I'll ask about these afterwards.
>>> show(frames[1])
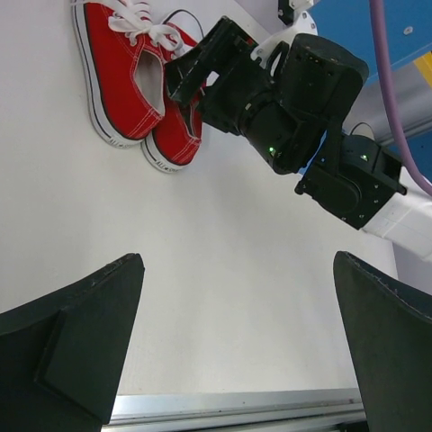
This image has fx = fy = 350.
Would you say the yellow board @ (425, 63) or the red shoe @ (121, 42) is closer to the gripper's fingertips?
red shoe

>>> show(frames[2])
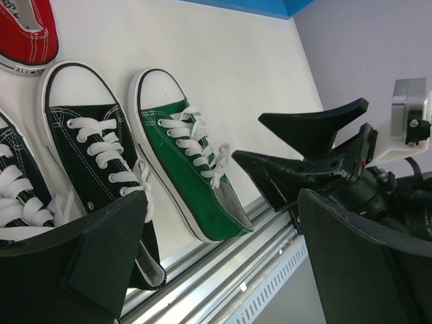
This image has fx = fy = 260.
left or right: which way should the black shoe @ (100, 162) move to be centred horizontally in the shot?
right

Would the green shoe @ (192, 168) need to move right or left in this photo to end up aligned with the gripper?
right

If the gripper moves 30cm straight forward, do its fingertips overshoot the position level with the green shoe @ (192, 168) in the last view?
yep

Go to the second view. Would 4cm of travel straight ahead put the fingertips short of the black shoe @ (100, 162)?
yep

